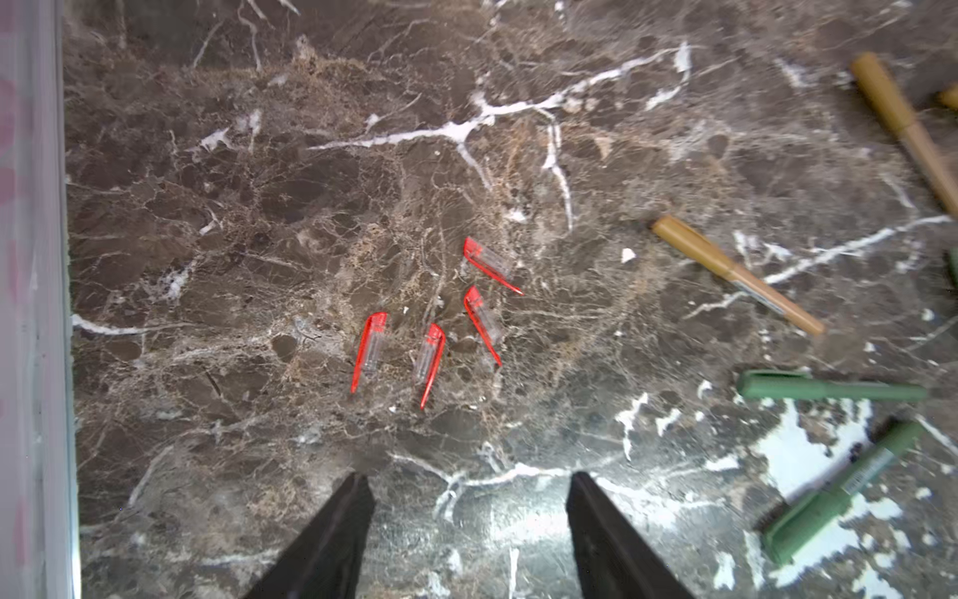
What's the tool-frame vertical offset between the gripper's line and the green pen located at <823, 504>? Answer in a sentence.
Looking through the wrist camera, the vertical separation between the gripper's forward line and the green pen located at <823, 504> is 13.0 cm down.
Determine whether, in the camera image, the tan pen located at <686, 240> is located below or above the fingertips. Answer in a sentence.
In the camera image, the tan pen located at <686, 240> is above the fingertips.
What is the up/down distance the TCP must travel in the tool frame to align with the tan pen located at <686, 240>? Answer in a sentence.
In the wrist view, the vertical jog that puts the tool tip in line with the tan pen located at <686, 240> is 1.9 cm up.
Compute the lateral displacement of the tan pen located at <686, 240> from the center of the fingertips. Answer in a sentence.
The lateral shift required before the jaws line up with the tan pen located at <686, 240> is 15.3 cm right.
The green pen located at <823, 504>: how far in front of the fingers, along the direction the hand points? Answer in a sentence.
The axial distance from the jaws to the green pen located at <823, 504> is 8.1 cm.
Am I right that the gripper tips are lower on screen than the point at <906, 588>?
No.
